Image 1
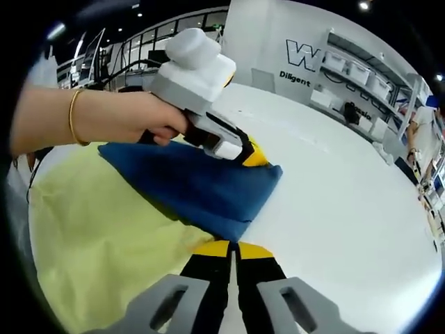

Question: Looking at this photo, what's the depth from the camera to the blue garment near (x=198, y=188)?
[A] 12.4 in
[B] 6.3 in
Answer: B

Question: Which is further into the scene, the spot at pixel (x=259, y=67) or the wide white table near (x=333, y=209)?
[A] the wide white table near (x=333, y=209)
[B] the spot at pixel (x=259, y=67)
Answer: B

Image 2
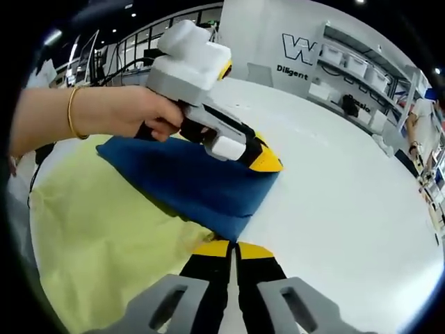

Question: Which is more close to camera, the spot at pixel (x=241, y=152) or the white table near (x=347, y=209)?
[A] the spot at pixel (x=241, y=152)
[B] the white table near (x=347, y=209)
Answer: A

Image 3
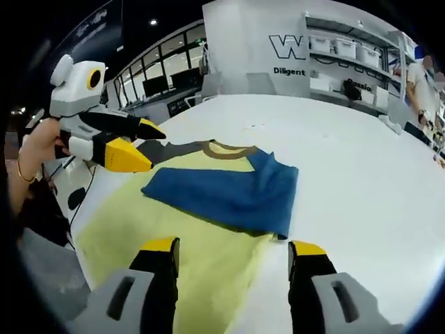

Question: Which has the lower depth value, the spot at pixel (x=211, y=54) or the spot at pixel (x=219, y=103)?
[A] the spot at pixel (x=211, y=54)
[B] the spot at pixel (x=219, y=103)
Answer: B

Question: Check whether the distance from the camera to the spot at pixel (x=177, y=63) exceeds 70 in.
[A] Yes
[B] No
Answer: A

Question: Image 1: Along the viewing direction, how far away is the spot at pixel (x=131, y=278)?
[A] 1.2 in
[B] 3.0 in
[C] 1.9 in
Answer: B

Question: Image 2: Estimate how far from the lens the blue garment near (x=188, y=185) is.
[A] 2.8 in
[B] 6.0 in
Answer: B

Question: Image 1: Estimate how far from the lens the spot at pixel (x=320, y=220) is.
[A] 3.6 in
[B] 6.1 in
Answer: B

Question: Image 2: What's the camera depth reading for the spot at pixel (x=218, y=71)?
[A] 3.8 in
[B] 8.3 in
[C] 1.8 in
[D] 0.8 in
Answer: A

